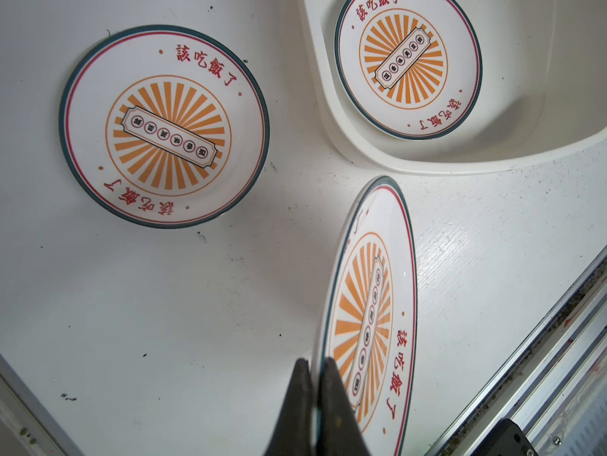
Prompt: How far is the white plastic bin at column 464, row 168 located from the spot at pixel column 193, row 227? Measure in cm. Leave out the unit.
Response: 25.2

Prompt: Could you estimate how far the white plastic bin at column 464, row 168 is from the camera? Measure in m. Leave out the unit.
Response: 0.207

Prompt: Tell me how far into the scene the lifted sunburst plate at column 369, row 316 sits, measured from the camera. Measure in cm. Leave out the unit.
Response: 15.8

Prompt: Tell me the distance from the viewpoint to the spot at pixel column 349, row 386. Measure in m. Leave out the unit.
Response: 0.134

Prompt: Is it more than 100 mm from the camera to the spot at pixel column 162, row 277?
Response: yes

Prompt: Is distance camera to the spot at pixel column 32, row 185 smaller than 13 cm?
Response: no

